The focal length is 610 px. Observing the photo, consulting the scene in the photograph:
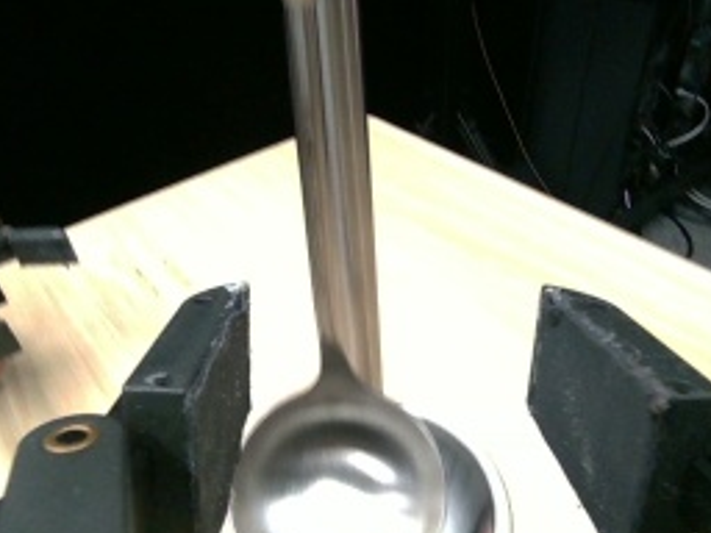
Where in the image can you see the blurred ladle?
(340, 498)

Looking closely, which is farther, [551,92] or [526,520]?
[551,92]

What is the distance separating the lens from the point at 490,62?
1.493 m

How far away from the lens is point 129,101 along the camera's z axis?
111.0 centimetres

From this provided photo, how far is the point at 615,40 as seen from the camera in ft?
4.183

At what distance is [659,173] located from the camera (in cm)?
158.7

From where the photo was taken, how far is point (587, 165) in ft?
4.786

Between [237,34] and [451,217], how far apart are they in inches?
32.98

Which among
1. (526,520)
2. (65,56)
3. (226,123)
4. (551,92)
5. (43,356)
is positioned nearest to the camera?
(526,520)

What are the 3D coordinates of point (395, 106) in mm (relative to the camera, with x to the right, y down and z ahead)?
(94, -378, 1445)

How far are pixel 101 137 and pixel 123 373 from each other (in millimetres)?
818

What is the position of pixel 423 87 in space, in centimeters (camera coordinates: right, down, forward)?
(16.2, -43.2, 147.4)

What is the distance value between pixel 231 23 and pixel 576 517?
1.109 metres

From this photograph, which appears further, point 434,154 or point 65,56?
point 65,56

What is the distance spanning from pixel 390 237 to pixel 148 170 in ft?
2.690

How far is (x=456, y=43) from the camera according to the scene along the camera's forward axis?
140.3cm

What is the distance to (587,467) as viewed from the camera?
84mm

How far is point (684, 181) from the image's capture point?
5.387 ft
